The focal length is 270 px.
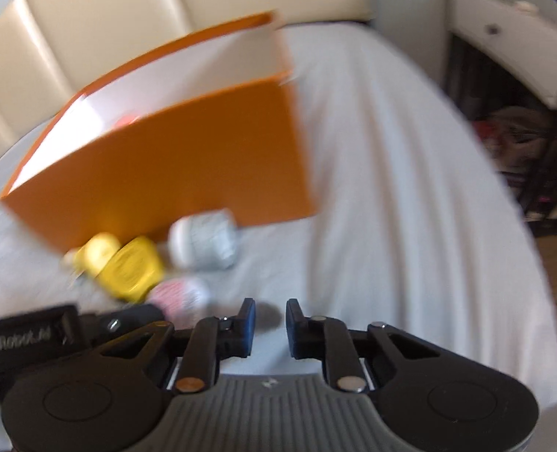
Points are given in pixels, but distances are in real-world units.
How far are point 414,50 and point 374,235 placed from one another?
828mm

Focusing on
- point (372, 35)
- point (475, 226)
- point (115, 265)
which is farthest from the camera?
point (372, 35)

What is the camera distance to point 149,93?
1.071 feet

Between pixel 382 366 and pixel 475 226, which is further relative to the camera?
pixel 475 226

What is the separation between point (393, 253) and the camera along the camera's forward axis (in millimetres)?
186

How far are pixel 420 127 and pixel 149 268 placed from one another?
12.02 inches

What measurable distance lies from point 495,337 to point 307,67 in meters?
0.428

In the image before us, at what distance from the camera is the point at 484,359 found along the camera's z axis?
0.424ft

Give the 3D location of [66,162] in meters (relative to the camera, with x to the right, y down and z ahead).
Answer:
(-0.152, -0.048, 0.152)

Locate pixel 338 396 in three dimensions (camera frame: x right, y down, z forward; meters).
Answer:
(0.013, 0.035, 0.048)

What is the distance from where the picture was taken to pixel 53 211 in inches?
7.60

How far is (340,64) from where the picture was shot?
0.384 metres

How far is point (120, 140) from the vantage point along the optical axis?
14.7cm

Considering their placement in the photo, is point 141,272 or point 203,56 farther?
point 203,56

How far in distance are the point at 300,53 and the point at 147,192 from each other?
0.411 metres

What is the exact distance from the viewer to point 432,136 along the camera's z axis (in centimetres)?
25.3

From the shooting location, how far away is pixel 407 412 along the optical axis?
0.042 m

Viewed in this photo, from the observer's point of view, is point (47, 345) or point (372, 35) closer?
point (47, 345)

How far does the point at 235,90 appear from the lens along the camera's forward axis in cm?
13.1

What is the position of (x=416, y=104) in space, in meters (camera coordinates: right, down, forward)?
(0.175, -0.155, 0.294)

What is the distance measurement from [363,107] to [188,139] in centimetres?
22.8

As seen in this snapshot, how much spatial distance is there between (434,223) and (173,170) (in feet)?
0.649

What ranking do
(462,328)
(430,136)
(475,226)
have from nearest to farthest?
(462,328) → (475,226) → (430,136)
